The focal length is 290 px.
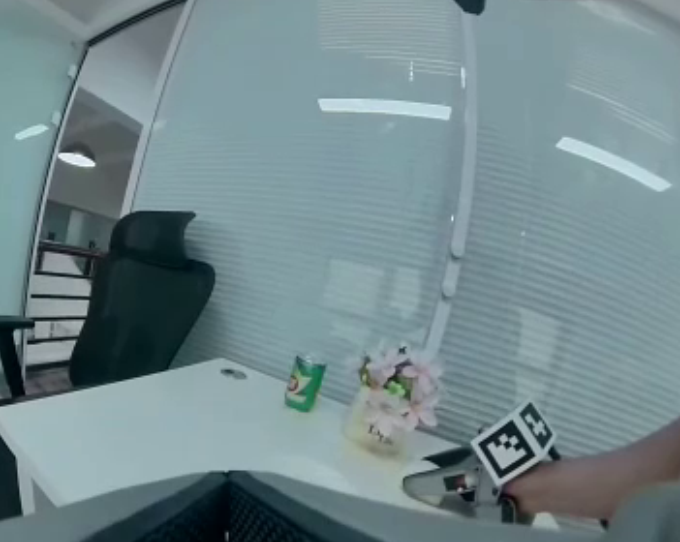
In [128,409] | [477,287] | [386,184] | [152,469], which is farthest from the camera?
[386,184]

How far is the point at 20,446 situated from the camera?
145 millimetres

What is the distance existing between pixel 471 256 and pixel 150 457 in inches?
31.40

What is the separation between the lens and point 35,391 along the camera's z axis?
42.59 inches

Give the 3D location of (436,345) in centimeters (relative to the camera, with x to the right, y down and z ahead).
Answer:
(24.3, 17.4, 73.5)

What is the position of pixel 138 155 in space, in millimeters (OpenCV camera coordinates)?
(-767, -518, 995)

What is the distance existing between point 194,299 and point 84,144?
1.74 meters

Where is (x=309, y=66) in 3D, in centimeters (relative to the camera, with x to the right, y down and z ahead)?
(-5.7, -68.1, 93.0)

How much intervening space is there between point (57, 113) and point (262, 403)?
2.10m

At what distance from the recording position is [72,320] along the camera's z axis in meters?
1.60

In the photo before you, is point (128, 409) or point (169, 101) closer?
point (128, 409)

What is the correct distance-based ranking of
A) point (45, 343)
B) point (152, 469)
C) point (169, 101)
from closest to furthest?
point (152, 469) < point (169, 101) < point (45, 343)

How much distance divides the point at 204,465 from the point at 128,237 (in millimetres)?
810

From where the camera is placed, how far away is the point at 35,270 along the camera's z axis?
4.011ft

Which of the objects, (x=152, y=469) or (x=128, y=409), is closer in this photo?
(x=152, y=469)

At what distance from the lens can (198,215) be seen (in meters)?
0.92

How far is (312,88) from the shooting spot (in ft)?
3.00

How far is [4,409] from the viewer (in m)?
0.17

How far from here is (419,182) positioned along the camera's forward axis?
2.702 feet

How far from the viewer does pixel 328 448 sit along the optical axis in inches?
17.28

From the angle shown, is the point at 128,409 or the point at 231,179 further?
the point at 231,179

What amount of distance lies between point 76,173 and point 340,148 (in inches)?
69.76

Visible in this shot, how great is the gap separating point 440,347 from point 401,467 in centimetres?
34.9
